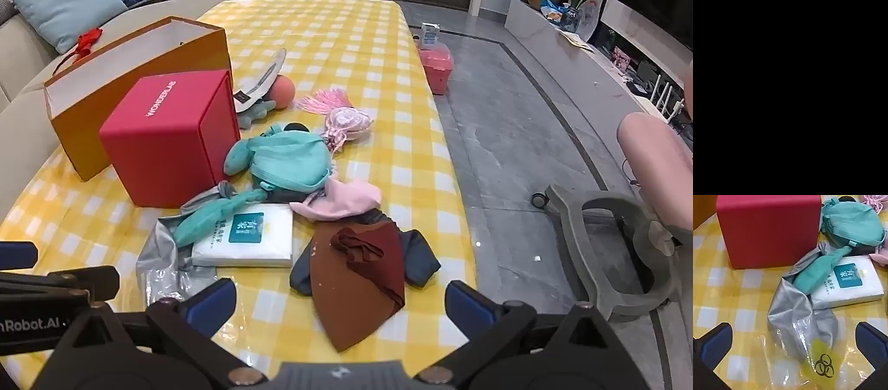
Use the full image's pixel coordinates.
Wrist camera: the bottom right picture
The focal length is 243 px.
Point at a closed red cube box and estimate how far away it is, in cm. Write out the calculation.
Position in the image: (769, 211)
Edges: (717, 216), (820, 208)
Apparent size = sqrt((820 - 717)**2 + (216 - 208)**2) = 103 px
Physical size ~ 11.8 cm
Distance = focal length * physical size / apparent size = 243 * 11.8 / 103 = 27.8 cm
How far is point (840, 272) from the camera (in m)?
0.324
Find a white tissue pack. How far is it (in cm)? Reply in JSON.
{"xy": [852, 286], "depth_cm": 31.0}
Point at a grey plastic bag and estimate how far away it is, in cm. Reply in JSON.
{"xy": [799, 317], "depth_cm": 26.7}
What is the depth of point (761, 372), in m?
0.259
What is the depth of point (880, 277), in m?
0.340
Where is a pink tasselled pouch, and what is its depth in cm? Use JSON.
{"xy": [876, 195], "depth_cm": 41.2}
